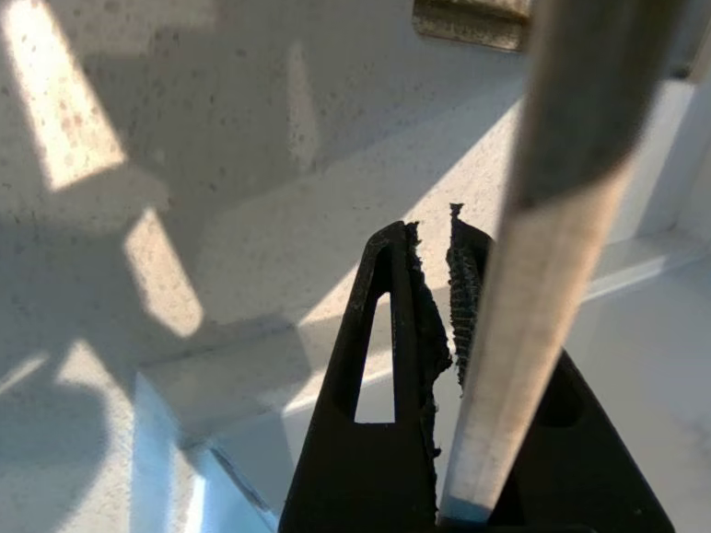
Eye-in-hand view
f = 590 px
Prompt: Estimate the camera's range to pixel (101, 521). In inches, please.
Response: Approximately 10.4 inches

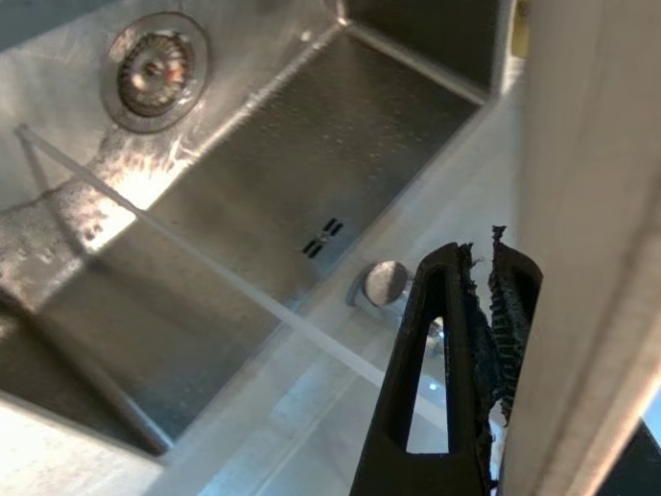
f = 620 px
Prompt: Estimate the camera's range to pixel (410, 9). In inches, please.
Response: Approximately 28.0 inches

